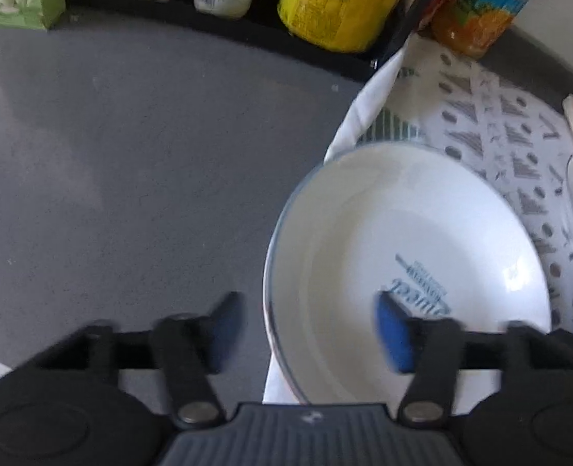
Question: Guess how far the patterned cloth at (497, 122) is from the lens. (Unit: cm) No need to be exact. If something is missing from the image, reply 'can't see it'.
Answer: 37 centimeters.

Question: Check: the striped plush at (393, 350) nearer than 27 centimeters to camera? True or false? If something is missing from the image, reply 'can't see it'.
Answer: can't see it

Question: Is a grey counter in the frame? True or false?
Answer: True.

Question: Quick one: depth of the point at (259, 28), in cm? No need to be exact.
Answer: 30 centimeters.

